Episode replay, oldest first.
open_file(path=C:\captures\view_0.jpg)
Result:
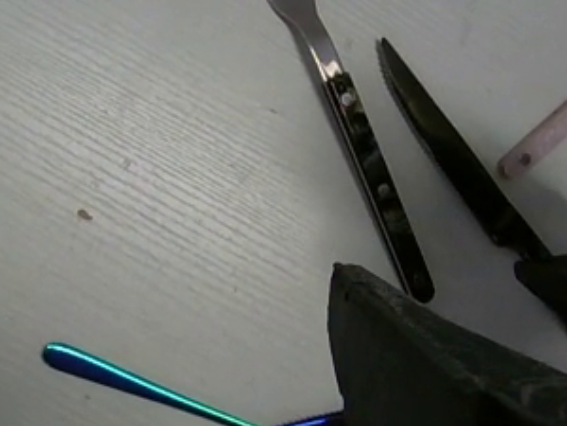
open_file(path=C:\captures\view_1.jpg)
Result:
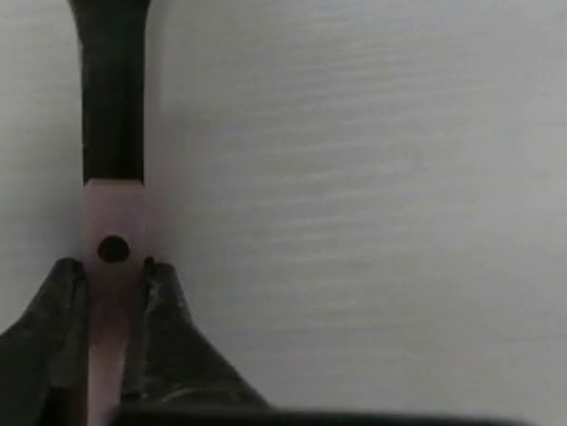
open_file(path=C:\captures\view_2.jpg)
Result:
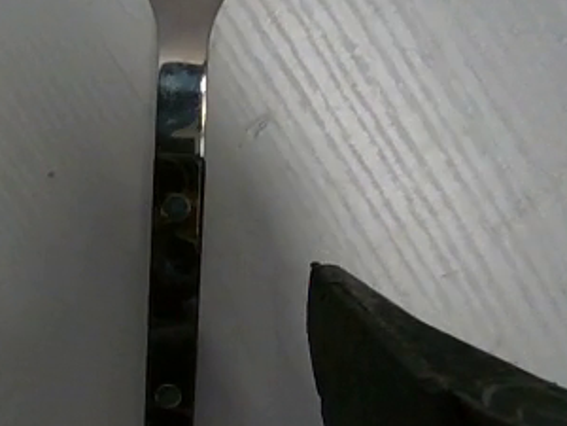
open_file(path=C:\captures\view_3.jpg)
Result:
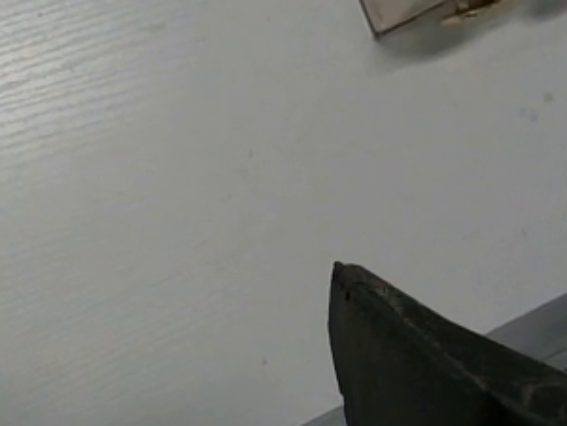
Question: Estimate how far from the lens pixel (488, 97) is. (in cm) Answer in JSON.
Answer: {"value_cm": 44.1}

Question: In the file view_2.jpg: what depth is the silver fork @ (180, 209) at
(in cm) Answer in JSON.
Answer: {"value_cm": 17.6}

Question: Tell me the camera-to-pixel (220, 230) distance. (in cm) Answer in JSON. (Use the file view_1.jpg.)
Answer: {"value_cm": 14.8}

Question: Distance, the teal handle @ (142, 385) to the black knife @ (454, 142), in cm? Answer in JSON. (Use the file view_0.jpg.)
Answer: {"value_cm": 19.0}

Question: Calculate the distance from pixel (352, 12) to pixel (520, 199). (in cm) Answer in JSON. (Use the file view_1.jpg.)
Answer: {"value_cm": 5.0}

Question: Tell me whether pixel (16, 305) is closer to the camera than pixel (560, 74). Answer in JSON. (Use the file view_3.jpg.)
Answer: {"value": true}

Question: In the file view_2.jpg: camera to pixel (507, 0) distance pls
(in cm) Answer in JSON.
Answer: {"value_cm": 18.3}

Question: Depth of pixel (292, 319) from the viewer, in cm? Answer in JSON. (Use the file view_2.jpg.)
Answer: {"value_cm": 18.8}

